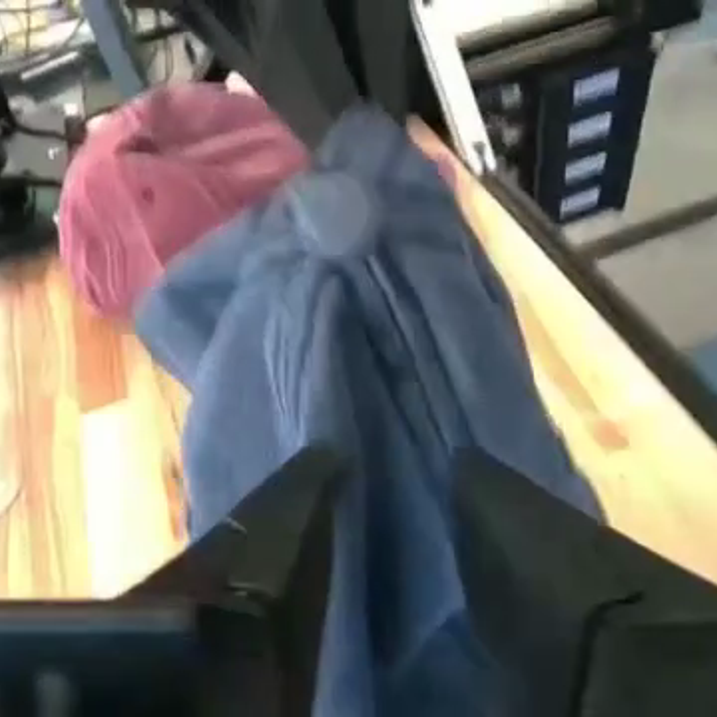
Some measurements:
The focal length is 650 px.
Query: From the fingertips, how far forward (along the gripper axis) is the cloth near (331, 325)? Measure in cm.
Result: about 1.0 cm
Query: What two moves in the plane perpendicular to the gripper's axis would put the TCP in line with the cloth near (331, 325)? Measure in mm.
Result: 13 mm left / 24 mm up
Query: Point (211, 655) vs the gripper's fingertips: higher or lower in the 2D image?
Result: lower
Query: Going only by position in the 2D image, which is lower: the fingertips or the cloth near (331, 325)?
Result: the fingertips
